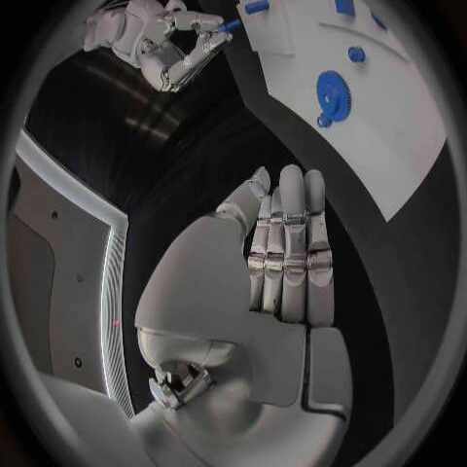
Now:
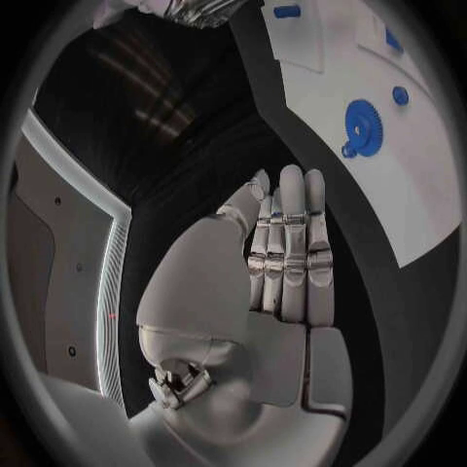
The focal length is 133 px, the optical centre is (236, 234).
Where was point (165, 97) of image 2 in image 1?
[154, 102]
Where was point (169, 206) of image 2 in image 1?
[165, 208]
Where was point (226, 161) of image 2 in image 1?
[217, 158]
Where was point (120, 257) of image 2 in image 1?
[119, 264]
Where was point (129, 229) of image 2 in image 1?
[127, 235]
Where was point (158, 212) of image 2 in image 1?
[154, 215]
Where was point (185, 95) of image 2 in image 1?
[173, 98]
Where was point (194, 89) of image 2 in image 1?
[181, 91]
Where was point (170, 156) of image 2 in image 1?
[162, 159]
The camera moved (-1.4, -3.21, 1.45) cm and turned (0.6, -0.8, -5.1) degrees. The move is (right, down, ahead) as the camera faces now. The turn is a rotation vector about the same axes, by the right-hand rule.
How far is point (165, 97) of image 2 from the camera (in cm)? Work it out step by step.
Same point in image 1: (154, 102)
Lens distortion: too large to triangulate
Depth by eye ≈ 69.7 cm
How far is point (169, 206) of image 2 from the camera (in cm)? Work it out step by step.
Same point in image 1: (165, 208)
Lens distortion: too large to triangulate
Depth by eye ≈ 107.3 cm
